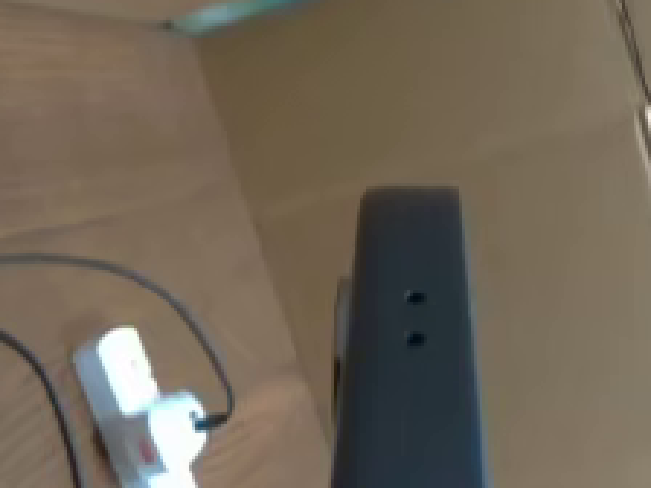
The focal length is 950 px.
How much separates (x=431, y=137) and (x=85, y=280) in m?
0.417

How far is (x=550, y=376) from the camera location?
0.991 meters

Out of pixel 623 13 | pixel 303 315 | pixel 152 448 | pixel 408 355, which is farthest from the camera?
pixel 303 315

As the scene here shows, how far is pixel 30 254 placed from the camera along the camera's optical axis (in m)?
0.676

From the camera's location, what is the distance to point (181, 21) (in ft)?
3.256

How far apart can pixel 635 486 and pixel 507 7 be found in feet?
1.718

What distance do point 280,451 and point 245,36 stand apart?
44.2cm

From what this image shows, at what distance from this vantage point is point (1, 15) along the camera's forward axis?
728mm

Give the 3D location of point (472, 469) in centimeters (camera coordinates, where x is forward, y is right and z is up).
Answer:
(8.5, 1.4, -2.1)

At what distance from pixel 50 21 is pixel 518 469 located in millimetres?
647

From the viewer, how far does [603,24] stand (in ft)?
3.047

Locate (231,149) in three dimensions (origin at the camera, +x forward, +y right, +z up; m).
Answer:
(1.057, -0.100, 0.103)

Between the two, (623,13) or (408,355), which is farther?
(623,13)

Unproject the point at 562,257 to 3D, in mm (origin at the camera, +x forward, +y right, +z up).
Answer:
(971, 249, -14)

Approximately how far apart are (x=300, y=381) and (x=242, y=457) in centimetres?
19.4

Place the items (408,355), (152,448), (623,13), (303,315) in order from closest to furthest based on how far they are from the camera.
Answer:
(408,355) → (152,448) → (623,13) → (303,315)

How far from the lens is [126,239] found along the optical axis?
802mm

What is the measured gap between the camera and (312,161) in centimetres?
103.5

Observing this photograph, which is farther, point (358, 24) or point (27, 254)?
point (358, 24)

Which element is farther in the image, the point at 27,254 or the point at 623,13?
the point at 623,13

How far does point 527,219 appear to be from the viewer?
0.976m

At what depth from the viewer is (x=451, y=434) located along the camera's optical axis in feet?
0.292

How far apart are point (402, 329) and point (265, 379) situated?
0.880 meters
